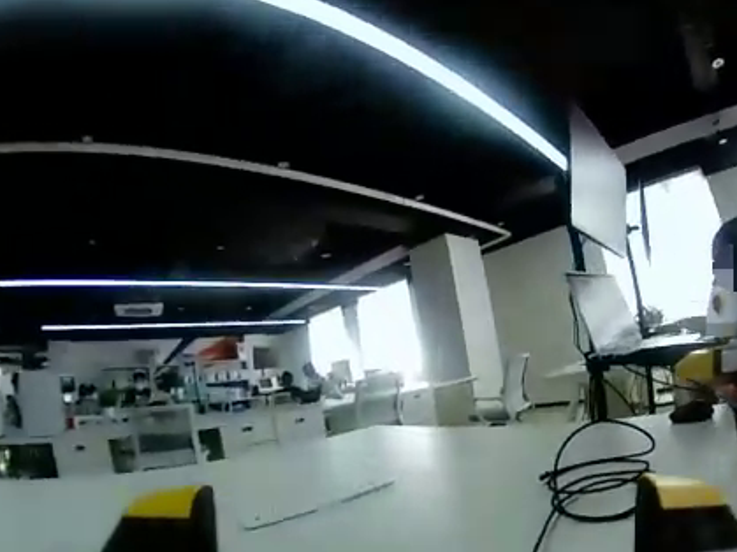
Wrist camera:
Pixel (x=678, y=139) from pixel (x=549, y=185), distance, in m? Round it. 1.9
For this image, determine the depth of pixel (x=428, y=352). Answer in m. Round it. 5.1
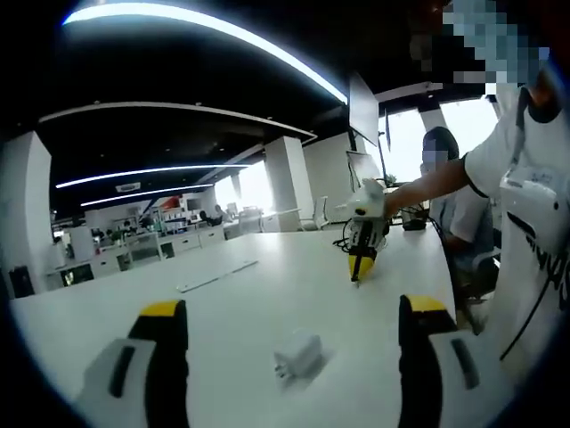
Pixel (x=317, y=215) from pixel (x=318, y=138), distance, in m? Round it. 3.3
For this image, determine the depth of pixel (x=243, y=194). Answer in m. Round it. 6.6
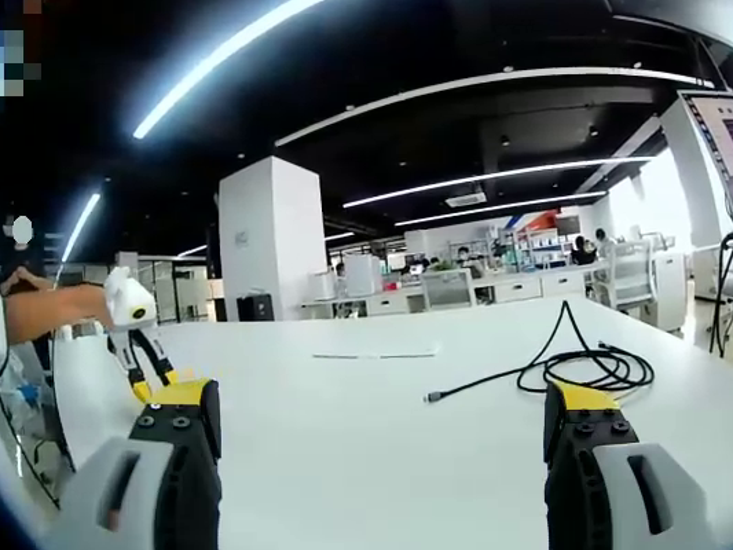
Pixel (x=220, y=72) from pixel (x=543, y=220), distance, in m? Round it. 6.2
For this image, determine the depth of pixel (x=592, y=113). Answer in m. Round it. 2.7
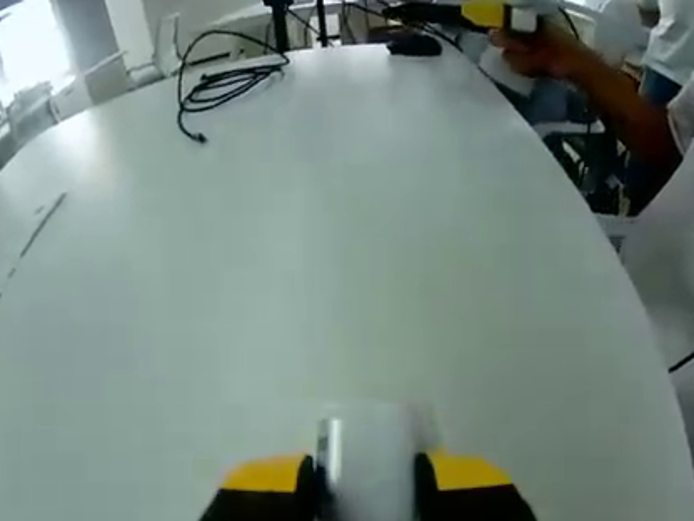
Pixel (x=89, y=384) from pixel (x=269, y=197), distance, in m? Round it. 0.2
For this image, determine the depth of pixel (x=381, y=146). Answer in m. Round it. 0.3
